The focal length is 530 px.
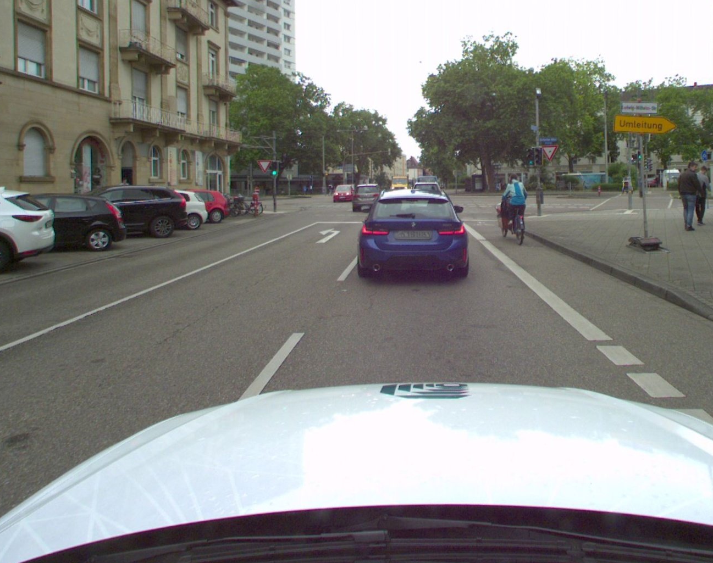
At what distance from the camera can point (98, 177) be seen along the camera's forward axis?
25.6m

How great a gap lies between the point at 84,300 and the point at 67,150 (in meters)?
17.0

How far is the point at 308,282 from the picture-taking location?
8756mm

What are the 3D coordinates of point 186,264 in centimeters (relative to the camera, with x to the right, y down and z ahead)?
(-357, -44, 1205)

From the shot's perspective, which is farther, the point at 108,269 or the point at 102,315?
the point at 108,269

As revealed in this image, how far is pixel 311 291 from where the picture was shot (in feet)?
26.3

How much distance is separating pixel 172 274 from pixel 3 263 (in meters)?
3.46

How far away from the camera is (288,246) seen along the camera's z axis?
559 inches

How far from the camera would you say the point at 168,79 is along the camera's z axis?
101 ft

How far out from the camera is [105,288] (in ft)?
31.2

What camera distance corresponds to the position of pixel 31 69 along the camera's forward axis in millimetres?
20798

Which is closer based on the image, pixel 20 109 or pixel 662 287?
pixel 662 287

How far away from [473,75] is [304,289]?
2424 inches

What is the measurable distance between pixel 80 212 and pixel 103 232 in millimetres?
723

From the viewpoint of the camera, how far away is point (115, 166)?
26120 mm

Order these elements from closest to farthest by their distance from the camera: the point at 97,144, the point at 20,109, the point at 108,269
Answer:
the point at 108,269, the point at 20,109, the point at 97,144

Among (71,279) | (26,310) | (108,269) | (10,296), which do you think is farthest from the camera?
(108,269)

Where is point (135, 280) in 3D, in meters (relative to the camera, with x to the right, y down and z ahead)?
(-3.82, -0.09, 10.08)

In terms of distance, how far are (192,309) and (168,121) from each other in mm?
26849

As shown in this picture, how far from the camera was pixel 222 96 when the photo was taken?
3842 cm

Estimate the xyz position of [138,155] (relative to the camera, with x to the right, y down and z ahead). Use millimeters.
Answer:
(-11023, -6496, 28120)

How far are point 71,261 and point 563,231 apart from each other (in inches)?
492

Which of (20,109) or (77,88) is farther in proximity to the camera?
(77,88)
